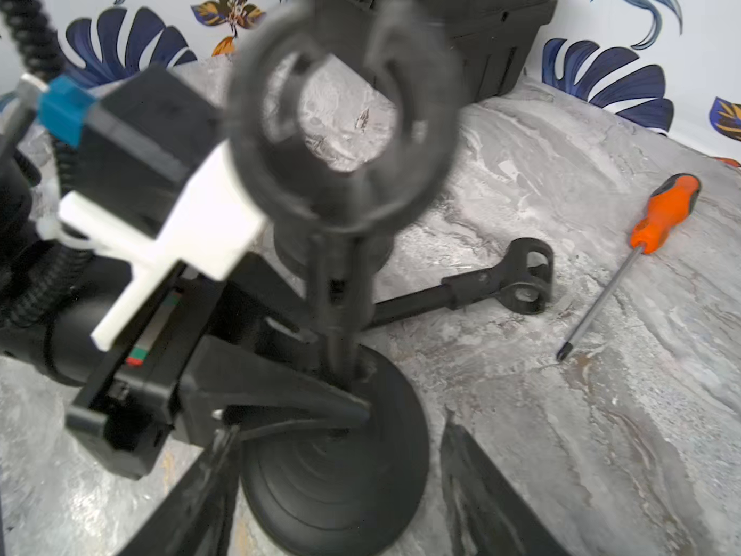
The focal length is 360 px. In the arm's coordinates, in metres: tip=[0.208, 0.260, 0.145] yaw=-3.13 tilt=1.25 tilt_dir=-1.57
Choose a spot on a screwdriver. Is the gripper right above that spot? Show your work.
Screwdriver: at (662, 212)
Where the gripper would land: (336, 533)
Gap right in the image ≈ 0.299 m
Gap up in the image ≈ 0.227 m
Image right, in the arm's axes = (cos(yaw), sin(yaw)) = (cos(-3.13), sin(-3.13)) = (-1.000, -0.012)
Image up, in the arm's axes = (-sin(yaw), cos(yaw)) = (0.012, -1.000)
Move = gap right × image right + gap up × image up = 0.299 × (-1.000, -0.012) + 0.227 × (0.012, -1.000) = (-0.296, -0.231) m
Goal = tip + move = (0.208, 0.260) + (-0.296, -0.231) = (-0.088, 0.029) m
Length of the move = √((-0.296)² + (-0.231)²) = 0.375 m
Lined up (within 0.02 m)? 0.375 ≥ 0.02, so no
